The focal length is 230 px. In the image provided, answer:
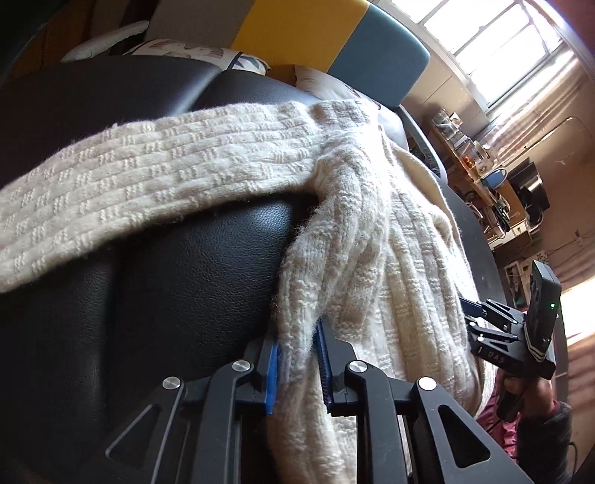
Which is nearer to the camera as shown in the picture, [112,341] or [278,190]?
[112,341]

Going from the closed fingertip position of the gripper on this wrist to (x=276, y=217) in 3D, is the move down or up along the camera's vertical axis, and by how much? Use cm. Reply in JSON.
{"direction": "up", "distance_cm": 6.9}

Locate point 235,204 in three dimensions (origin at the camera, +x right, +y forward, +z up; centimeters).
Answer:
(-4.6, 16.6, 4.3)

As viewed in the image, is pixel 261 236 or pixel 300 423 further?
pixel 261 236

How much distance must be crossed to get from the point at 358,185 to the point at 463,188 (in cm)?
135.1

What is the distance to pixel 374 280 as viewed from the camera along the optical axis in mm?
141

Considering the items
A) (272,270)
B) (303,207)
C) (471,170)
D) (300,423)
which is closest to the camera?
(300,423)

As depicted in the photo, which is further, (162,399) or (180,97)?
(180,97)

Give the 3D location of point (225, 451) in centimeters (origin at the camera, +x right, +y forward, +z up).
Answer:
(-1.9, 4.4, -5.1)

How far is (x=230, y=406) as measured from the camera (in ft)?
0.198

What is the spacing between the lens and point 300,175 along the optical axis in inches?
7.45

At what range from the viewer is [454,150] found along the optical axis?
0.943 metres

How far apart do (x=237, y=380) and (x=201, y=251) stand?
0.098m

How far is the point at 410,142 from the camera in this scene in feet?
2.590

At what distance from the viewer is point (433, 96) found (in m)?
0.915

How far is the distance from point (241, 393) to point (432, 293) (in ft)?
0.553

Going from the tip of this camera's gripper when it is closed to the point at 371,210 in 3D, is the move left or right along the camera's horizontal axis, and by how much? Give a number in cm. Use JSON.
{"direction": "right", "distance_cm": 4.9}

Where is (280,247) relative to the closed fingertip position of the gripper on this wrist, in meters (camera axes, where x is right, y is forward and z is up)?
(-0.012, 0.037, 0.045)

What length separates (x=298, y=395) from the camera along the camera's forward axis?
93mm

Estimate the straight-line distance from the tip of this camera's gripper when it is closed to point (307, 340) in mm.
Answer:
28

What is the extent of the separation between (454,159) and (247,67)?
3.447 feet

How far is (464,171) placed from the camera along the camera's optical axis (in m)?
0.860

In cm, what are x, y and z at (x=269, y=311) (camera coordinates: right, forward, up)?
(-1.8, 14.7, -3.2)

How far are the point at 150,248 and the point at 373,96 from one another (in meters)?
1.011

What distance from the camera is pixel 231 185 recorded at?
0.161m

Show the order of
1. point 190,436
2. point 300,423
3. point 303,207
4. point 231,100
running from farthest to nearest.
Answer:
1. point 231,100
2. point 303,207
3. point 300,423
4. point 190,436

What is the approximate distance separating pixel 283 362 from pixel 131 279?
10.9cm
